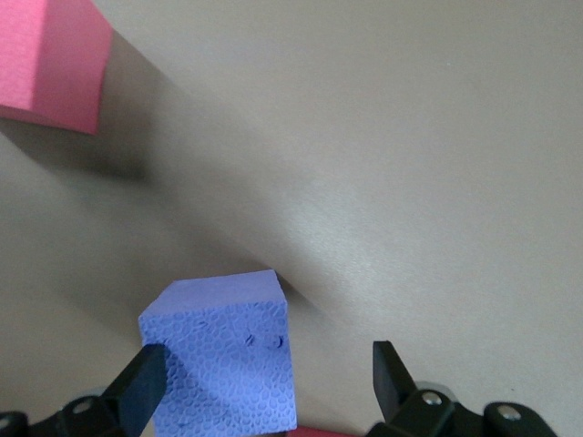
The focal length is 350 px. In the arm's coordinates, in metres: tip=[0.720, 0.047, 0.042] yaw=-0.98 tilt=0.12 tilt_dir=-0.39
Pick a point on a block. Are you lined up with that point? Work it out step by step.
Block: at (221, 327)
Where the gripper would land: (270, 348)
Gap right in the picture: about -0.020 m
Gap up in the picture: about 0.017 m
Picture right, in the arm's axes = (cos(yaw), sin(yaw)) = (cos(-0.98), sin(-0.98)) = (0.557, -0.830)
Picture up, in the arm's axes = (-sin(yaw), cos(yaw)) = (0.830, 0.557)
Move = gap right * picture right + gap up * picture up = -0.020 * (0.557, -0.830) + 0.017 * (0.830, 0.557) = (0.003, 0.026) m
Target = tip + move = (0.720, 0.047) + (0.003, 0.026) = (0.723, 0.073) m
Distance to move = sqrt(0.003^2 + 0.026^2) = 0.026 m
Lined up (within 0.02 m)? 0.026 >= 0.02, so no
